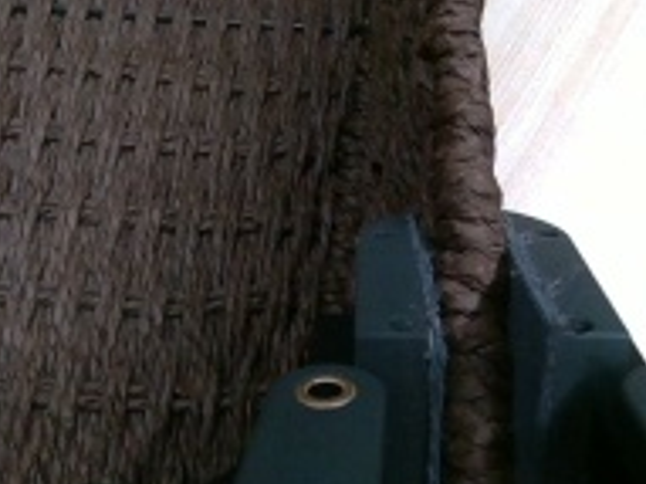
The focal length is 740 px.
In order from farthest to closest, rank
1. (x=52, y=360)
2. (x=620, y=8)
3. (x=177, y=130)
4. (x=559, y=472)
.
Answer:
(x=620, y=8), (x=177, y=130), (x=52, y=360), (x=559, y=472)

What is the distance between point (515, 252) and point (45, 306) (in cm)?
14.9

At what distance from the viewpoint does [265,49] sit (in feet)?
0.791

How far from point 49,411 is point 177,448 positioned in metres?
0.034

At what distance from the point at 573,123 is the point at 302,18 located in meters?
0.101

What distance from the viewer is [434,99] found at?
4.63 inches

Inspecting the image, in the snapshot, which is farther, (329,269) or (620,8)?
(620,8)

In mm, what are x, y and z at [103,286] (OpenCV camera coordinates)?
(-59, 12, 208)

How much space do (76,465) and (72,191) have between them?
7.6cm

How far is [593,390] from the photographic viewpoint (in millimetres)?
76

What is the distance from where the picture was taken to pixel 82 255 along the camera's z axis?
0.211 meters

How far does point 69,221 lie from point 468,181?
0.143 meters

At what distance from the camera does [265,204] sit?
0.219 meters

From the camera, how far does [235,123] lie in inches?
9.00

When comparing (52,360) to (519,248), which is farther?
(52,360)

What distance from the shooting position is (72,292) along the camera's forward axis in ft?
0.676

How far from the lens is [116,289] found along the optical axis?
0.681ft

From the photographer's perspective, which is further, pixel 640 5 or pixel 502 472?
pixel 640 5

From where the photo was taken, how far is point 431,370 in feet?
0.267

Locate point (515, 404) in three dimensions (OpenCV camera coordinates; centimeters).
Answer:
(2.3, 1.9, 8.6)

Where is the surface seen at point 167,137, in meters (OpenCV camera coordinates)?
(-0.046, -0.032, 0.226)

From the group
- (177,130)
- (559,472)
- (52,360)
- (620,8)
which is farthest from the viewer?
(620,8)
